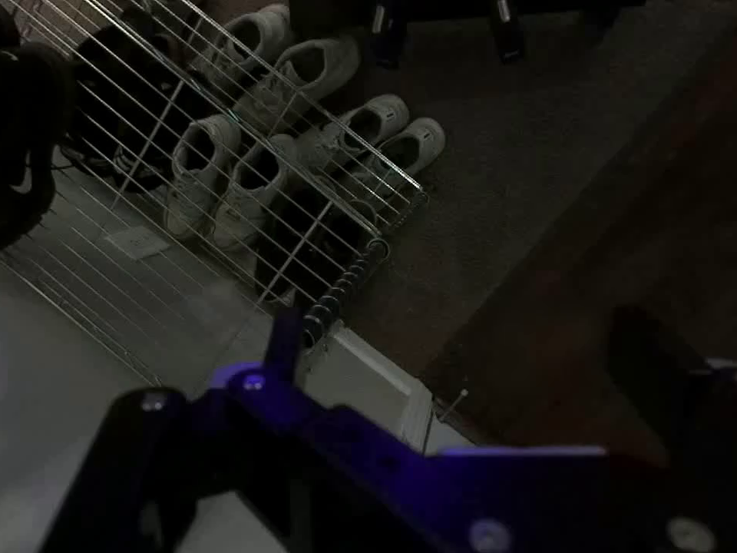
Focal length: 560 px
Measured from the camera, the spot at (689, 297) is 120.3 cm away.
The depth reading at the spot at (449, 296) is 132.3 cm.
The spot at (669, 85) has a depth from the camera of 110.9 cm.
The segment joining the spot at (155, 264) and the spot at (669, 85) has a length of 107.4 cm.
